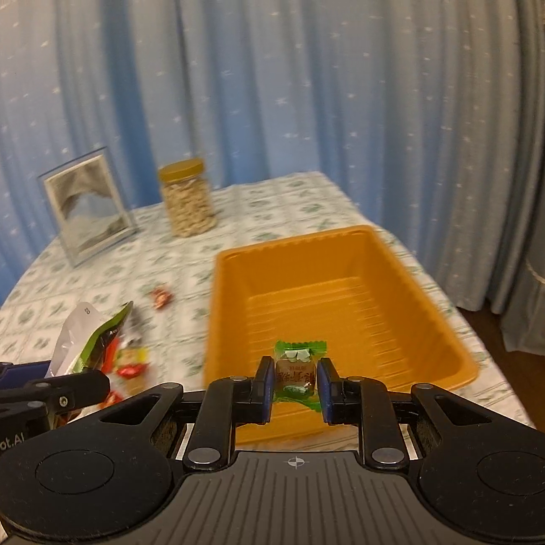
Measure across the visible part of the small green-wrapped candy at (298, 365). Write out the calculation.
Real size ≈ 2.8 cm
Opposite edges: (295, 402), (301, 342)
Size in pixels = sqrt((301 - 295)^2 + (402 - 342)^2) = 60 px
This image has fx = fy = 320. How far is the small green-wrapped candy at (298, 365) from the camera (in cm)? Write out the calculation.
Depth = focal length * real size / size in pixels = 320 * 2.8 / 60 = 14.9 cm
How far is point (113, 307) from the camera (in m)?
0.438
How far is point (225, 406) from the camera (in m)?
0.078
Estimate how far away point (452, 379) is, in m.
0.207
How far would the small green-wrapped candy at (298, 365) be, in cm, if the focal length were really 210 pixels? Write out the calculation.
Depth = focal length * real size / size in pixels = 210 * 2.8 / 60 = 9.8 cm
